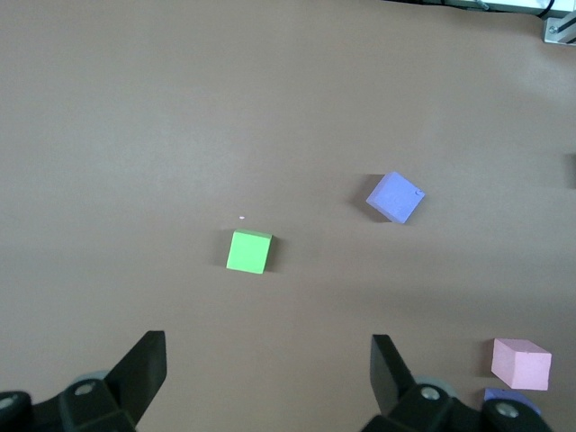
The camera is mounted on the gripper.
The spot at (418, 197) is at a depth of twenty-two inches.
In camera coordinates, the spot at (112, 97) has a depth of twenty-four inches.
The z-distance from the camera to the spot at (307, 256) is twenty-four inches.
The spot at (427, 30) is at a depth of twenty-four inches.
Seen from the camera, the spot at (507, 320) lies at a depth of twenty-five inches.
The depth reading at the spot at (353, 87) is twenty-four inches.
